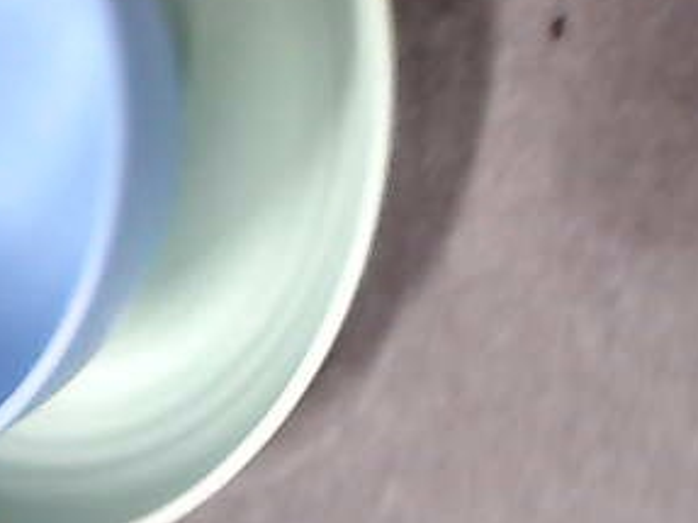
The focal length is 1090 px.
How far off is the spot at pixel (356, 132) from the plate at (290, 57)?
1.1 in
how far away is the plate at (290, 57) from the camera in this shot
9.2 in
Say whether the spot at pixel (322, 463) is located less than 5.6 in from the camera that shot this.
Nope
how far the spot at pixel (507, 363) from the spot at pixel (395, 293)
1.1 in
For the spot at pixel (234, 307) and the spot at pixel (127, 186), how much farther from the camera is the first?
1.6 in
How far does the spot at pixel (356, 132) lie from the point of view of this shot?
8.4 in
How long would a straight line from the spot at pixel (322, 463) to the spot at pixel (234, 307) be?
1.5 in
Would the spot at pixel (395, 293) be more than 20 in from the camera in this shot?
Nope
